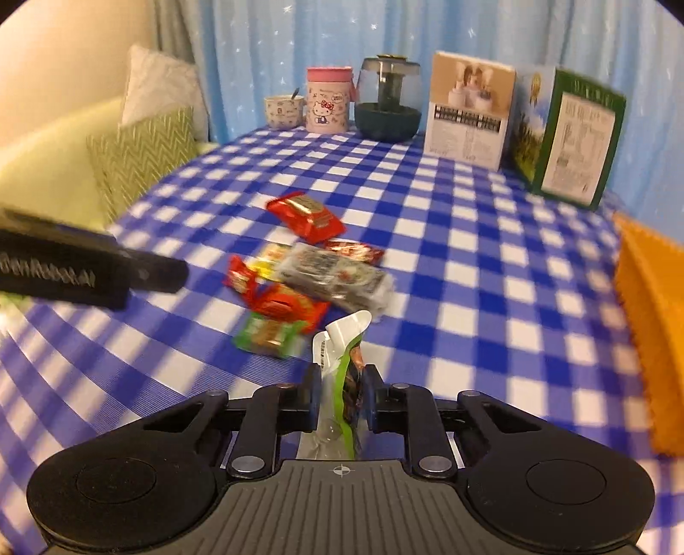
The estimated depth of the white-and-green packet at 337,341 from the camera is 5 inches.
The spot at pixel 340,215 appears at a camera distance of 13 inches.
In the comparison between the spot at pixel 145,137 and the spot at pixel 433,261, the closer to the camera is the spot at pixel 433,261.
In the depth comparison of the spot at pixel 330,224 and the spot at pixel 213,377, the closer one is the spot at pixel 213,377.
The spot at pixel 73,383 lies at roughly 7 inches from the camera.
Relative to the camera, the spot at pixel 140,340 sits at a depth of 8 inches.
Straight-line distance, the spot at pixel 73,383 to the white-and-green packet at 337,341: 8 inches.
